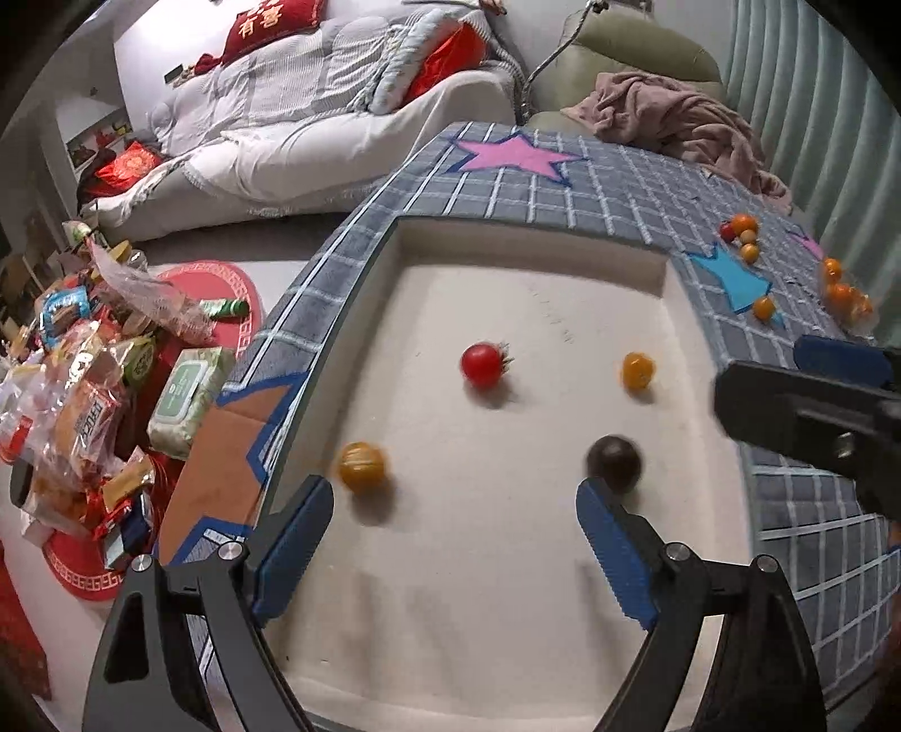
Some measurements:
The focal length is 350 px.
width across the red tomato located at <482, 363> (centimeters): 2.3
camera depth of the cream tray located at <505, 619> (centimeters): 11.8
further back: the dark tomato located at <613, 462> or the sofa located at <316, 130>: sofa
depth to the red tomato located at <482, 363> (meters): 0.168
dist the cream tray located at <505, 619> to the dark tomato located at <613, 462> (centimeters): 8.0
